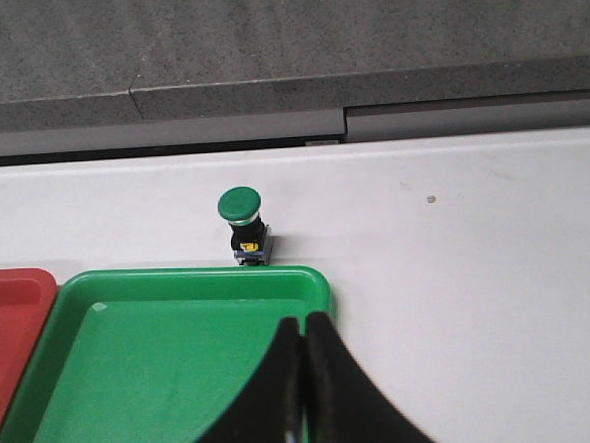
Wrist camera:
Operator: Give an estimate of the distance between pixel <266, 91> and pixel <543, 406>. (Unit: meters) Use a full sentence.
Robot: Taking depth into account, pixel <266, 91> and pixel <543, 406> are 0.372 m apart.
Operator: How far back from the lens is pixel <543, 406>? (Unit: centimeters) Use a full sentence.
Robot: Pixel <543, 406> lies at roughly 36.1 cm from the camera.
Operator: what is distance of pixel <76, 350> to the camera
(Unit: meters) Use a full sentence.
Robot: The estimated depth of pixel <76, 350> from the camera is 0.443 m.
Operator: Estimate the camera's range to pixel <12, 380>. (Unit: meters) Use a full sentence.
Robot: Along the camera's viewing axis, pixel <12, 380> is 0.397 m out.
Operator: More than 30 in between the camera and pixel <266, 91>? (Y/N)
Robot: N
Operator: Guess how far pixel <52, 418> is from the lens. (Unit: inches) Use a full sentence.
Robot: The distance from the camera to pixel <52, 418> is 15.9 in.
